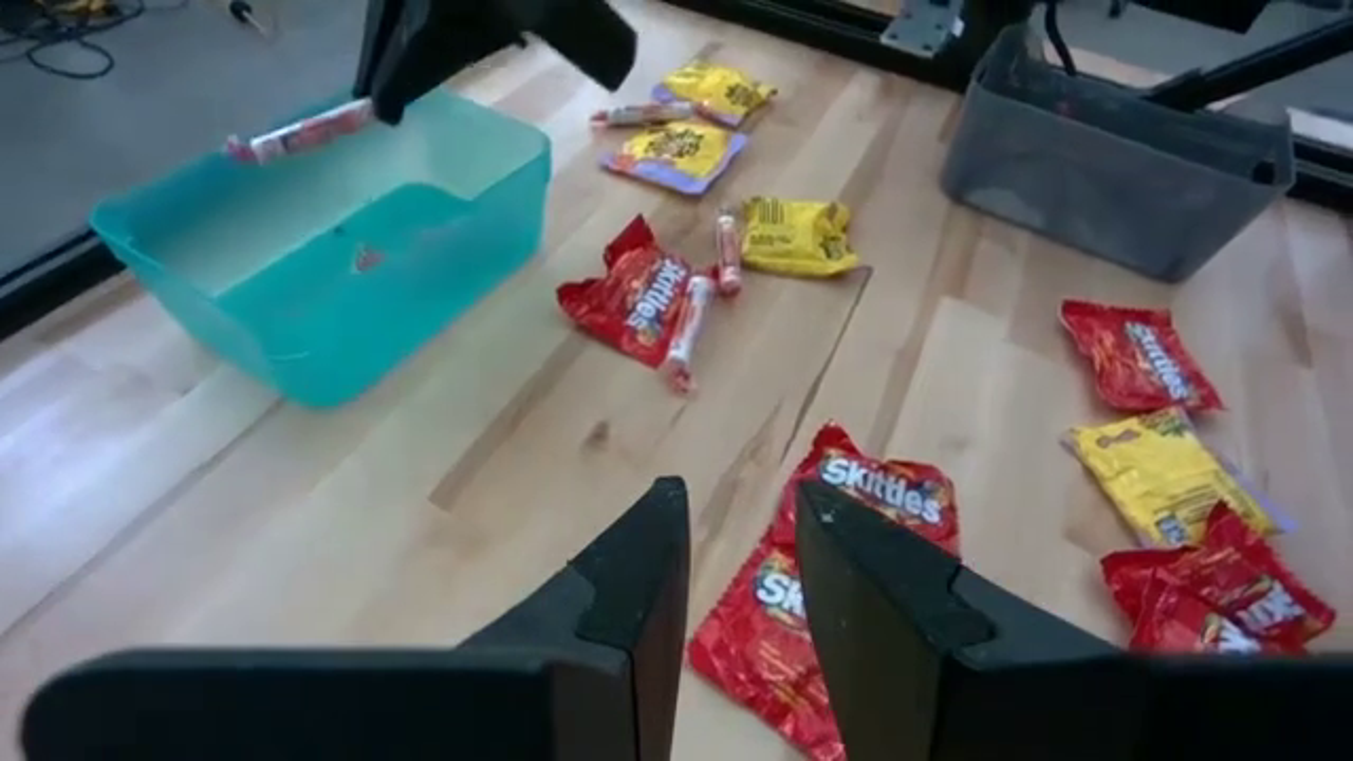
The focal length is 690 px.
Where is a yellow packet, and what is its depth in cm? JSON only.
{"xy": [795, 244], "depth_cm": 41.2}
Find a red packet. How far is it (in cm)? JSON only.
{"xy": [622, 305], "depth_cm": 37.2}
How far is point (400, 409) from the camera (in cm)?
32.7
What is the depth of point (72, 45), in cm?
214.2
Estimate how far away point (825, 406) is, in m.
0.354
